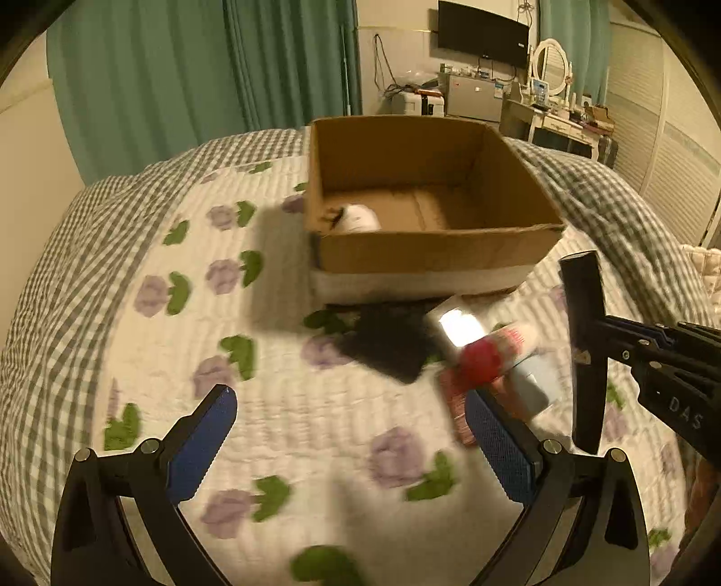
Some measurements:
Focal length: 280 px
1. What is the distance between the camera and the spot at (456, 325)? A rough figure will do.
231 millimeters
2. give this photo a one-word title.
bedroom
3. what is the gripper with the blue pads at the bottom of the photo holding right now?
nothing
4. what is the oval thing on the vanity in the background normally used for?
looking at your reflection
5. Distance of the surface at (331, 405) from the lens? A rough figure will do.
195 millimeters
